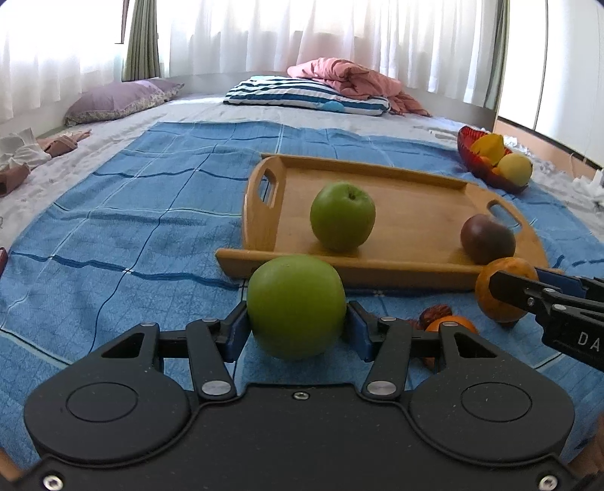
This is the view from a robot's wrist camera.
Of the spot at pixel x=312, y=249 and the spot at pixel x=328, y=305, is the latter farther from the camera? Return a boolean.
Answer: False
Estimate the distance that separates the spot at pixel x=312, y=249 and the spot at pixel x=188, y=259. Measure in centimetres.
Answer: 11.0cm
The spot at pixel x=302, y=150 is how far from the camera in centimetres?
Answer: 49.1cm
